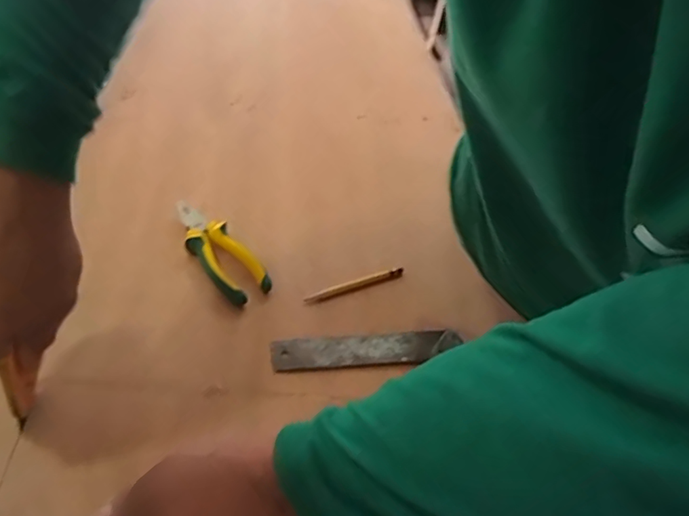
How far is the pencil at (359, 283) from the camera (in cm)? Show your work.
Edges: (303, 301), (403, 269)
Physical size parallel to the image plane ≈ 11.4 cm
Size in pixels = √((403 - 303)² + (301 - 269)²) = 105 px
Focal length ≈ 530 px
Depth = focal length × physical size / size in pixels = 530 × 11.4 / 105 = 57.5 cm
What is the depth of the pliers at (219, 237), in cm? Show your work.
Edges: (185, 202), (262, 292)
Physical size parallel to the image plane ≈ 13.0 cm
Size in pixels = √((262 - 185)² + (292 - 202)²) = 118 px
Depth = focal length × physical size / size in pixels = 530 × 13.0 / 118 = 58.4 cm
